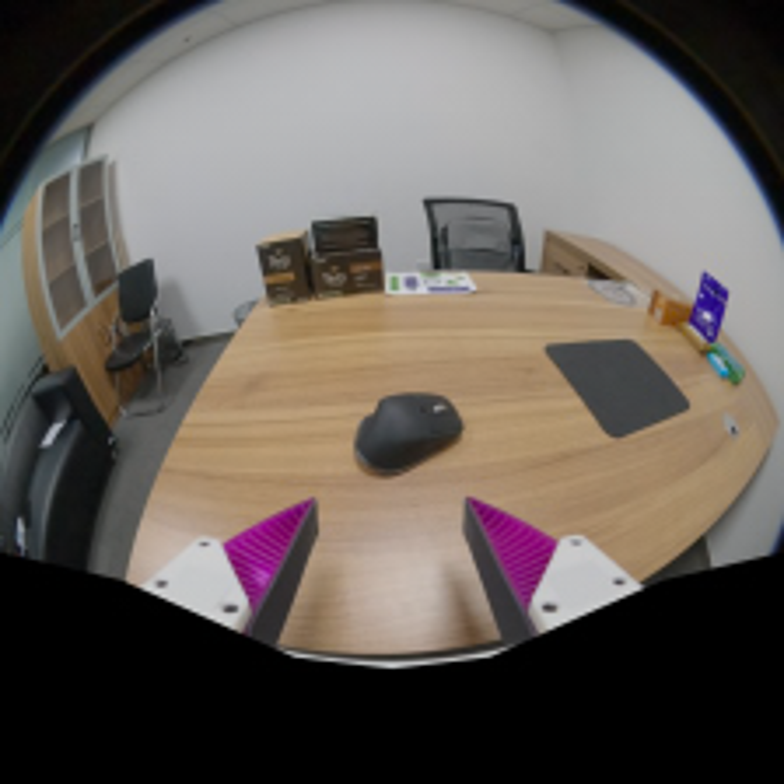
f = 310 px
The real width of the black mouse is roughly 66 millimeters.
The black mouse has a depth from the camera of 292 millimeters.
